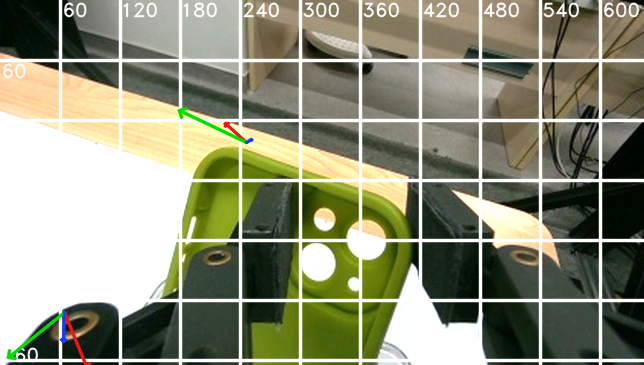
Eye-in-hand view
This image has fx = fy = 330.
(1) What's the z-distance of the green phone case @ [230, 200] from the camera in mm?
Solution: 133 mm
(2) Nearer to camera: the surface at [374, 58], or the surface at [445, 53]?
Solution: the surface at [445, 53]
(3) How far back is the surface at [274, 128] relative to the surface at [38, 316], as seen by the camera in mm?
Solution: 1178 mm
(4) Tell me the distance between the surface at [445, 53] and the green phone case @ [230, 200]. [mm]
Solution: 1198 mm
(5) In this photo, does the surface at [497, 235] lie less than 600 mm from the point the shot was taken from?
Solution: yes
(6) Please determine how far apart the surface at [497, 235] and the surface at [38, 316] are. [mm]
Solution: 328 mm
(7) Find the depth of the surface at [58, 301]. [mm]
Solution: 184 mm
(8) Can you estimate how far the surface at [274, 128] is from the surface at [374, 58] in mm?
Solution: 880 mm
